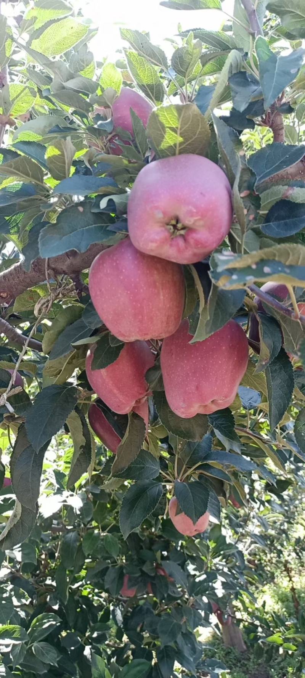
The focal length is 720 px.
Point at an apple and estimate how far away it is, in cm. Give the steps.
Pixel: (180, 208)
Opposite edges: (150, 254), (210, 161)
Size in pixels = √((210 − 150)² + (254 − 161)²) = 111 px
True size ≈ 7.2 cm
Distance = focal length × true size / size in pixels = 720 × 7.2 / 111 = 46.7 cm
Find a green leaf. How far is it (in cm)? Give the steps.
Pixel: (26, 470)
Opposite edges: (24, 426), (28, 508)
Size in pixels = √((28 − 24)² + (508 − 426)²) = 82 px
True size ≈ 7.5 cm
Distance = focal length × true size / size in pixels = 720 × 7.5 / 82 = 65.9 cm
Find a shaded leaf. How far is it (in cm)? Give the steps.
Pixel: (138, 504)
Opposite edges: (121, 531), (153, 481)
Size in pixels = √((153 − 121)² + (531 − 481)²) = 59 px
True size ≈ 6.4 cm
Distance = focal length × true size / size in pixels = 720 × 6.4 / 59 = 78.1 cm
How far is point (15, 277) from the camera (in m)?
0.69
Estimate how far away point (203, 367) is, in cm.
56.8
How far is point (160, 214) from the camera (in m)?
0.46
